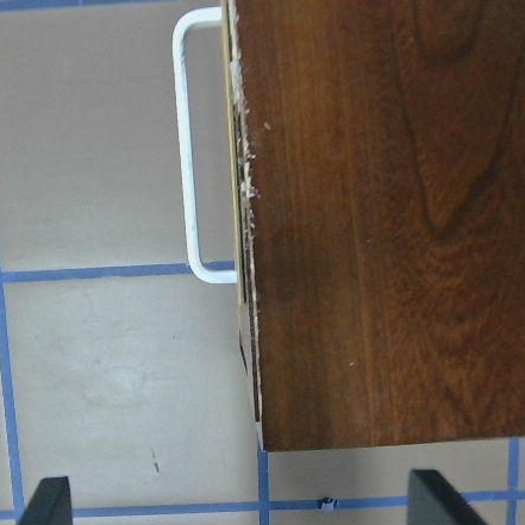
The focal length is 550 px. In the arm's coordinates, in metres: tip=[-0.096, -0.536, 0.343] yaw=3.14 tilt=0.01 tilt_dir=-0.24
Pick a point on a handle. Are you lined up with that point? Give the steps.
Handle: pixel (201, 18)
Where the gripper would land: (211, 306)
Offset right in the image ≈ -0.004 m
Offset up in the image ≈ 0.199 m
Image right, in the arm's axes = (cos(yaw), sin(yaw)) = (cos(3.14), sin(3.14)) = (-1.000, 0.002)
Image up, in the arm's axes = (-sin(yaw), cos(yaw)) = (-0.002, -1.000)
Move = offset right × image right + offset up × image up = -0.004 × (-1.000, 0.002) + 0.199 × (-0.002, -1.000) = (0.004, -0.199) m
Target = tip + move = (-0.096, -0.536) + (0.004, -0.199) = (-0.092, -0.735) m
Length of the move = √(0.004² + (-0.199)²) = 0.199 m
Lined up (within 0.02 m)? 0.199 ≥ 0.02, so no
